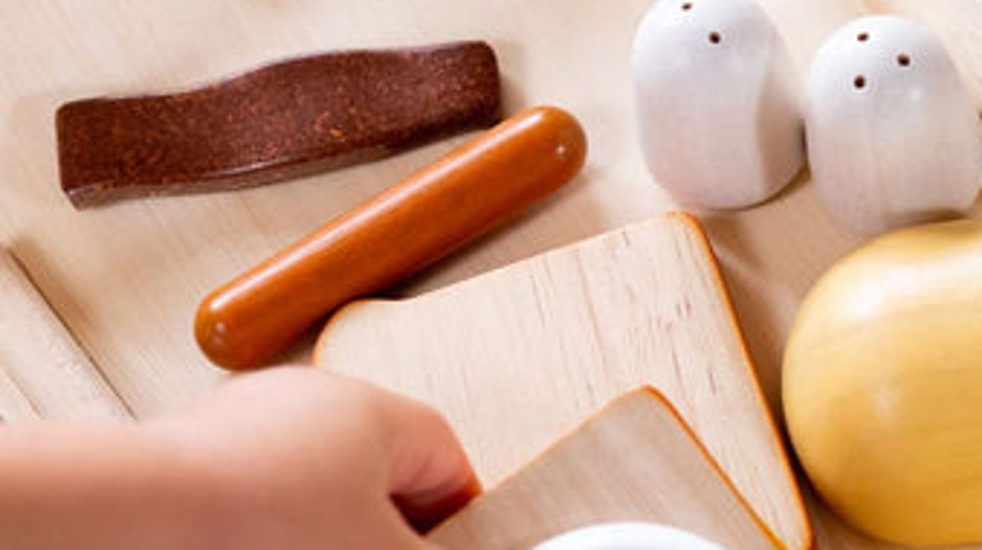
Jaw opening for the toy sausage at (392,235) in m? Answer: 0.016 meters
How long is the toy sausage at (392,235), as best you can tell in m? Answer: 0.083 meters
Find the real distance, not the image one, between the toy sausage at (392,235) and the yellow wooden bun at (968,380). (in m) Answer: 0.115 meters
What size is the toy toast slice at (580,357) along its longest edge in m? Answer: 0.079 meters
